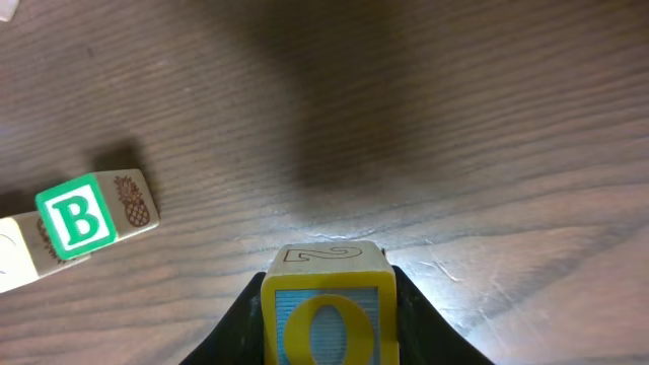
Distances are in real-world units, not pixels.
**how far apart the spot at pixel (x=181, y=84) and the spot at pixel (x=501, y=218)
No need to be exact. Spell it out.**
one hundred sixty millimetres

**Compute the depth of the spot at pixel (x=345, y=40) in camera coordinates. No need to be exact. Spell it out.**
one hundred forty-six millimetres

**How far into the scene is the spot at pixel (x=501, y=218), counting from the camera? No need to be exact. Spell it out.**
one hundred forty-six millimetres

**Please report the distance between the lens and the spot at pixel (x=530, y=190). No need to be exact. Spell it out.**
one hundred forty-three millimetres

